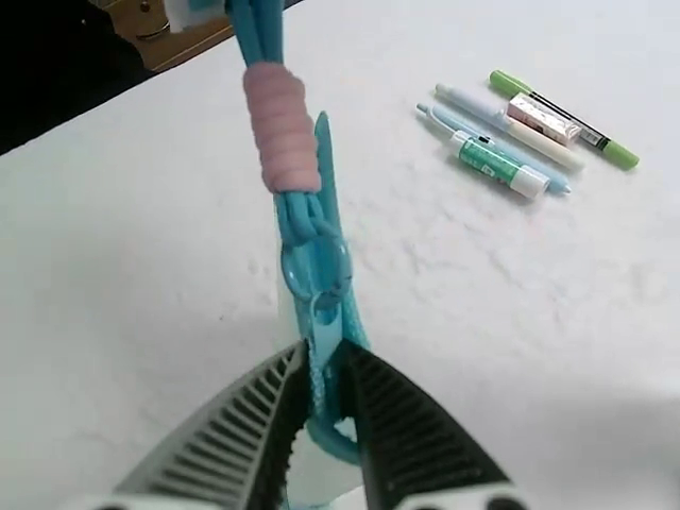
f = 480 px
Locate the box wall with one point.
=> This photo doesn't show any box wall.
Work out how far the tabletop at column 510, row 308 is from the camera's viewpoint. Reply in plain English.
=> The distance from the camera to the tabletop at column 510, row 308 comes out to 11.5 inches.
Point to a marker.
=> column 622, row 154
